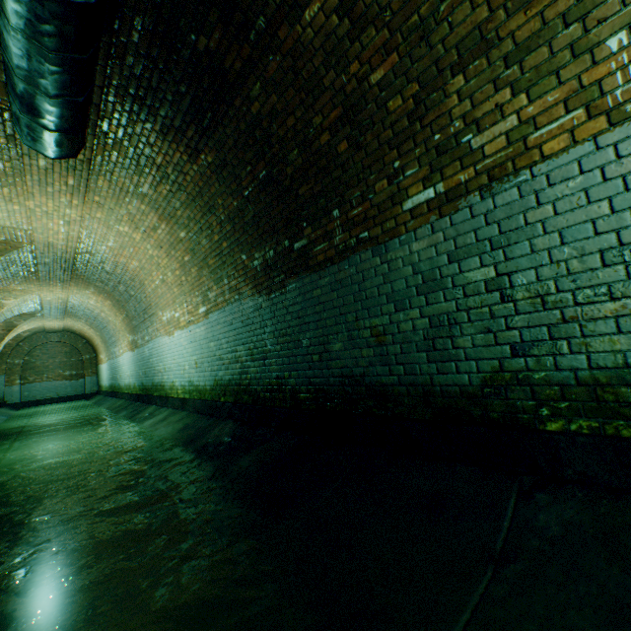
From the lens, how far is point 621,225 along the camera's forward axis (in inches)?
66.7

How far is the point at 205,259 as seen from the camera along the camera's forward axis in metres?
5.92

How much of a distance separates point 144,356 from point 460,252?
10.8 m

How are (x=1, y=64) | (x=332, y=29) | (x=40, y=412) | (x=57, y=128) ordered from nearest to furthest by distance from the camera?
(x=332, y=29) → (x=57, y=128) → (x=1, y=64) → (x=40, y=412)

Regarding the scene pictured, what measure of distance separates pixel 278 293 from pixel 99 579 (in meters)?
3.12

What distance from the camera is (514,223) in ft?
6.84

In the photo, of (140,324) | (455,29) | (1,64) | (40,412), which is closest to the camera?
(455,29)

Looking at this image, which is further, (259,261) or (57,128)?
(259,261)

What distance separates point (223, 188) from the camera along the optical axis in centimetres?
464

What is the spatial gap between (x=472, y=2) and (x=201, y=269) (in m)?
5.34

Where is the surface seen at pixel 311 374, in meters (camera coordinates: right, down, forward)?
(-0.05, 0.70, 3.75)

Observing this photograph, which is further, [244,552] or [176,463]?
[176,463]

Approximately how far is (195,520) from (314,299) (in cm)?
237

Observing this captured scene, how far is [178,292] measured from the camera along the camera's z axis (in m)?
7.32

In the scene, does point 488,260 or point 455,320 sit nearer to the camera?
point 488,260

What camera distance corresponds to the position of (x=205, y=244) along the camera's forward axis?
5703 millimetres

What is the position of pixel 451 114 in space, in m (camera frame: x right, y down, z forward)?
(1.01, -1.49, 2.34)

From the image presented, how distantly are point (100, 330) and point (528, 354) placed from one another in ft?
63.8

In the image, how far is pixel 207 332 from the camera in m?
6.23

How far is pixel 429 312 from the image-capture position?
257 cm

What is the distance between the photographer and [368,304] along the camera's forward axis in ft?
10.0

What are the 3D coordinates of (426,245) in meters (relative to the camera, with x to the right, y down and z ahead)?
(0.90, -0.57, 2.57)

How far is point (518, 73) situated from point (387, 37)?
1077 millimetres
